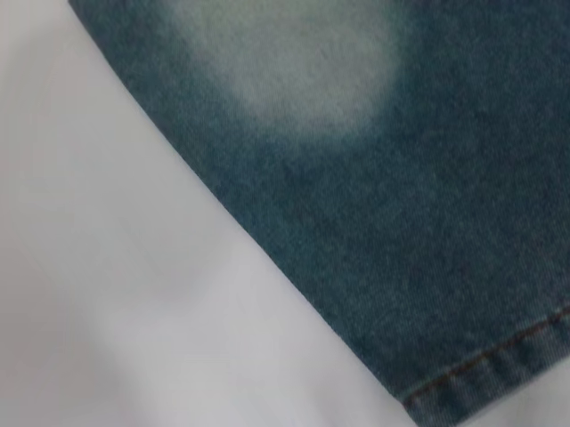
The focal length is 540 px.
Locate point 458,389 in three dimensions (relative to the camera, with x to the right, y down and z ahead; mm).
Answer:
(64, 67, 209)

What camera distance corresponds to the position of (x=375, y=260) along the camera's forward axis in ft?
0.744

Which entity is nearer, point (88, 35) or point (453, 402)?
point (453, 402)

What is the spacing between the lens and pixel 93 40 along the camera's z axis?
300 mm

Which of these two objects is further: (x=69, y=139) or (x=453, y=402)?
(x=69, y=139)

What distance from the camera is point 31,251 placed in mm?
271

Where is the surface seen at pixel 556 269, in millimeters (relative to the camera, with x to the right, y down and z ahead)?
(102, 21, 210)

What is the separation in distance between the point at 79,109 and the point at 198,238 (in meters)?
0.104

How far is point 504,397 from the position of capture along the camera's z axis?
0.203 meters

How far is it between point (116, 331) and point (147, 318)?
0.016 metres

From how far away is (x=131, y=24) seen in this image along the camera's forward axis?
0.297 metres

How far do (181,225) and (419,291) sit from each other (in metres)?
0.113

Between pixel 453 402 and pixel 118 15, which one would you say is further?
pixel 118 15

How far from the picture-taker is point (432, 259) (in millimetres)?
222

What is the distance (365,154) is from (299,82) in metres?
0.051

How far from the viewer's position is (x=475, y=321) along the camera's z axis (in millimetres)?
213

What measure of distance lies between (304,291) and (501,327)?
3.13 inches

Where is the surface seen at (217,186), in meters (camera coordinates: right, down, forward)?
(-0.035, -0.014, 0.257)

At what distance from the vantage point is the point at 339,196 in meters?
0.241

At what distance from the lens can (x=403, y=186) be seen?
0.234 metres

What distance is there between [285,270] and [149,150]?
0.096 meters
